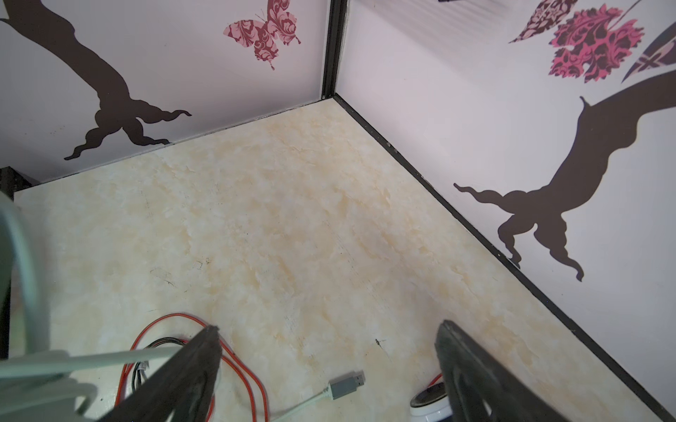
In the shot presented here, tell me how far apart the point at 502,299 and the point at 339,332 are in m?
0.297

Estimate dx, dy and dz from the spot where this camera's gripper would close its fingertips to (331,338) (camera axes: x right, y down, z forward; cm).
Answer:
(0.6, 14.2, 25.7)

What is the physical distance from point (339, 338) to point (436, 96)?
1.543ft

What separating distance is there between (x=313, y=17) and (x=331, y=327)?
648 millimetres

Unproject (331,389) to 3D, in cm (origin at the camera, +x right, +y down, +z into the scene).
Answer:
(0.5, 23.6, 31.5)

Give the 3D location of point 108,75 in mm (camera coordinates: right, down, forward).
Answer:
(-413, -220, 445)

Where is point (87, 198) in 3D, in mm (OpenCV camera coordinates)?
(-438, -3, 432)

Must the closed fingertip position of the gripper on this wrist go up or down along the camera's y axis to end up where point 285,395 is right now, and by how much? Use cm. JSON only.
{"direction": "down", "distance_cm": 18.8}

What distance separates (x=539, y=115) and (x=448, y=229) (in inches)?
9.12

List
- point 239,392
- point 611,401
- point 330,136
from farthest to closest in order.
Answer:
1. point 330,136
2. point 611,401
3. point 239,392

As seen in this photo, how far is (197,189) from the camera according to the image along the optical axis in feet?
1.548

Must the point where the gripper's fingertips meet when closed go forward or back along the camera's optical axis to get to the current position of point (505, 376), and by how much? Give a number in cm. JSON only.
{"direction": "back", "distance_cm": 3.0}

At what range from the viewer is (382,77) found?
1.920ft

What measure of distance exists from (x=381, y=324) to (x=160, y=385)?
35.8cm

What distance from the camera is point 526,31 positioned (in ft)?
1.146

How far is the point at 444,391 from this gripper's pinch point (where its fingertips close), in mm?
272

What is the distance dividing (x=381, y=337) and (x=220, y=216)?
0.338 meters

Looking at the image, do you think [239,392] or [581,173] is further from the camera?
[581,173]

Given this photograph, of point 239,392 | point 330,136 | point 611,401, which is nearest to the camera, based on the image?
point 239,392

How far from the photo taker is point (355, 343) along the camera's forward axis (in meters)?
0.351

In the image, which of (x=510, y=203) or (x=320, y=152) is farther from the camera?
(x=320, y=152)

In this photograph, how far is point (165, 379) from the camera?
0.067 metres

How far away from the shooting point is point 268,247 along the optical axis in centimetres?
42.1

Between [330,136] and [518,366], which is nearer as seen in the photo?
[518,366]

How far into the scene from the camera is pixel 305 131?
606 mm

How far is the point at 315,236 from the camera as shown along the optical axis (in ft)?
1.455

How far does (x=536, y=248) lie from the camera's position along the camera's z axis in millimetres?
445
